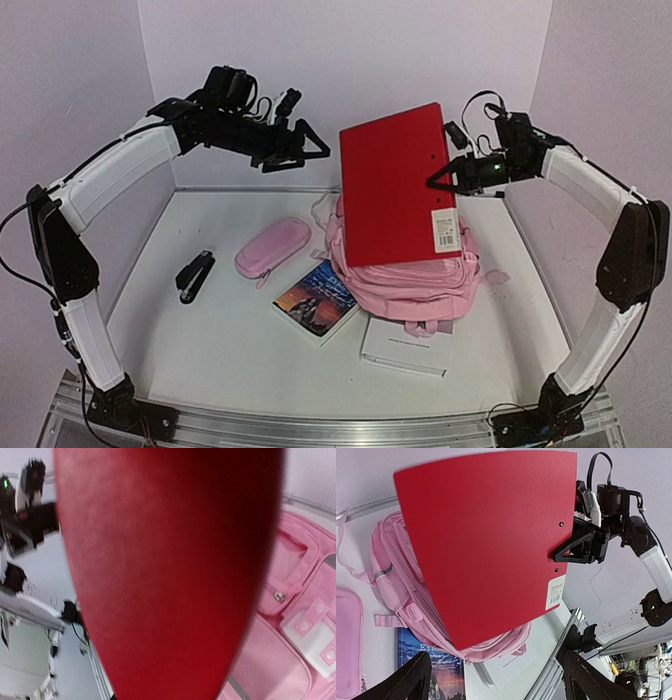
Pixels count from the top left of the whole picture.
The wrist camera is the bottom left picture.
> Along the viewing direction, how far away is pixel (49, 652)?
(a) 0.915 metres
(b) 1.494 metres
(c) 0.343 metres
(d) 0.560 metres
(a) 0.915 metres
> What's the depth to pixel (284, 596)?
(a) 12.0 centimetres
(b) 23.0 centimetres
(b) 23.0 centimetres
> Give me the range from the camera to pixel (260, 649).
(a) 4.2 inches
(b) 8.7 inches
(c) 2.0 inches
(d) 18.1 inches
(b) 8.7 inches
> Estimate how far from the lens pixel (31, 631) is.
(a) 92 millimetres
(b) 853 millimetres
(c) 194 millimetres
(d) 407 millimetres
(b) 853 millimetres
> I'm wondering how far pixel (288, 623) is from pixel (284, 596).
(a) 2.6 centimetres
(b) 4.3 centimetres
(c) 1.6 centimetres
(b) 4.3 centimetres
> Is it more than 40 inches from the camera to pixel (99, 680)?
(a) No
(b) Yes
(a) No
